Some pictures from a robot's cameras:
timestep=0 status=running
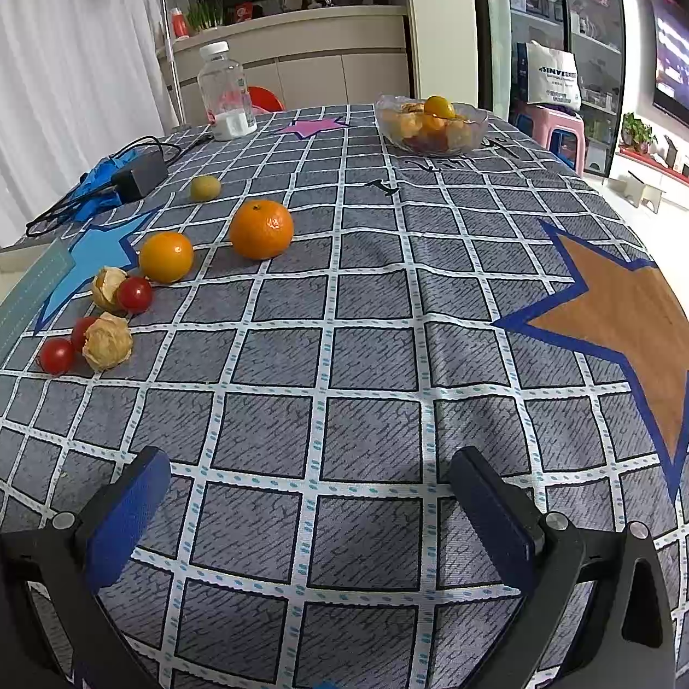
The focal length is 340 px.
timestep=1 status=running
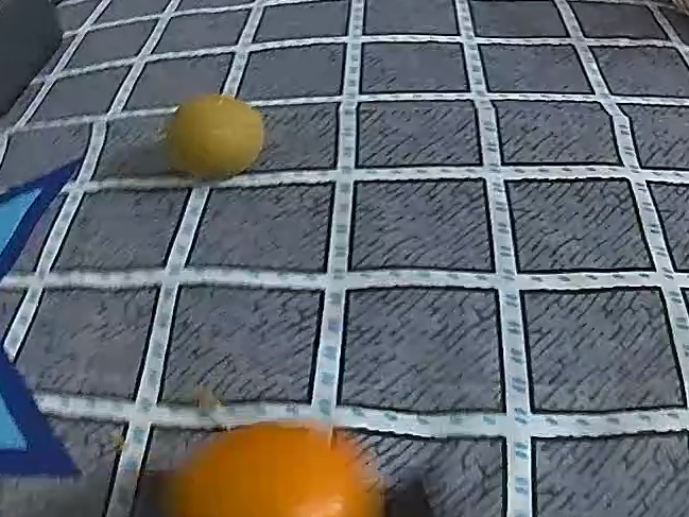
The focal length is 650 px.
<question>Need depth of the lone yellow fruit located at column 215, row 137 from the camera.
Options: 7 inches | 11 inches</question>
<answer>7 inches</answer>
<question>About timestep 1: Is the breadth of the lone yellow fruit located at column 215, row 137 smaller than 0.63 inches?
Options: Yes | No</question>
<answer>No</answer>
